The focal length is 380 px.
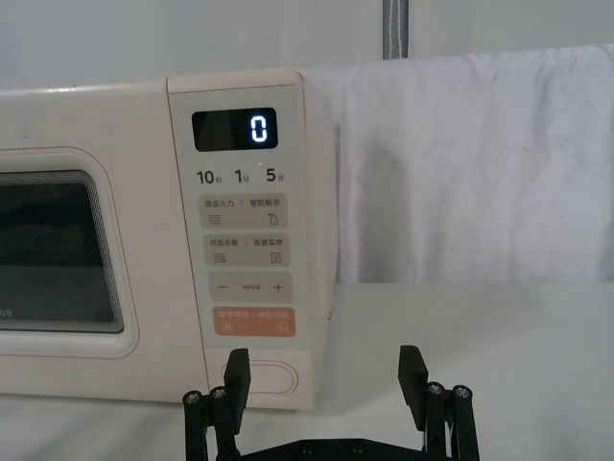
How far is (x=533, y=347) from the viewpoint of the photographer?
14.39 inches

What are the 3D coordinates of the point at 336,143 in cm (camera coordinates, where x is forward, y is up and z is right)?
(54.8, 12.9, 4.3)

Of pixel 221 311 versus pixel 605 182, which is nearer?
pixel 221 311

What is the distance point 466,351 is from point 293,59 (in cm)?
56.7

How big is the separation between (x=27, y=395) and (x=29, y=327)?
7.6 centimetres

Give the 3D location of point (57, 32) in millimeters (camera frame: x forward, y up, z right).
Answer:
(735, 393, -490)

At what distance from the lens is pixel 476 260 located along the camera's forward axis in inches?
22.75

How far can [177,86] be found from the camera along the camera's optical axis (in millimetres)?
223

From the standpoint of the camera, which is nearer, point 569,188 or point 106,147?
point 106,147

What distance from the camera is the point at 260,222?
241 mm

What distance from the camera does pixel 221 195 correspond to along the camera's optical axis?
0.782 feet

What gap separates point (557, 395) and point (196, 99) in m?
0.351

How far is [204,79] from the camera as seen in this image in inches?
8.75

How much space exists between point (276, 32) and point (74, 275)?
0.574 m

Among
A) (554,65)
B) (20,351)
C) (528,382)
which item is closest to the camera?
(20,351)

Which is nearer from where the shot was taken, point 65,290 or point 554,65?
point 65,290

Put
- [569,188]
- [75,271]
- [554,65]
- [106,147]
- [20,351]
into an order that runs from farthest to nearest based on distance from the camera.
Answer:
[569,188]
[554,65]
[20,351]
[75,271]
[106,147]

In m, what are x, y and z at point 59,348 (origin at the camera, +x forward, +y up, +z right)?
(0.292, -0.090, -0.193)

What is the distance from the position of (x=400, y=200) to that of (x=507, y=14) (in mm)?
355

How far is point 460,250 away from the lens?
0.576 m

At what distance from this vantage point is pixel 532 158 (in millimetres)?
528

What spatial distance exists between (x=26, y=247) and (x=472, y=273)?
0.559 meters

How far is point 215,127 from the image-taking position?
0.742 ft
